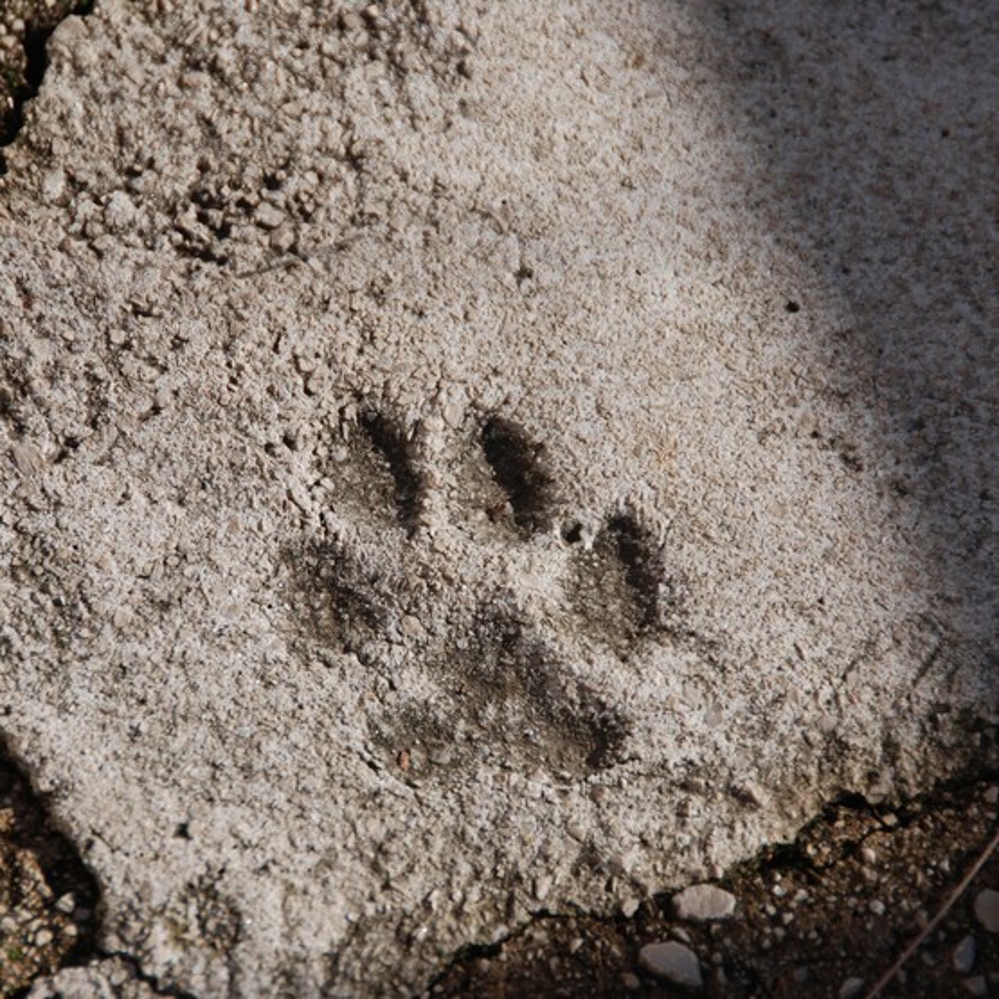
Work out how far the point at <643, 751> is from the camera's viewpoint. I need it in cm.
29.4 centimeters
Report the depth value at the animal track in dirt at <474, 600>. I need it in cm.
29.8 centimeters
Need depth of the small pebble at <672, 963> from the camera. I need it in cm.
28.4 centimeters
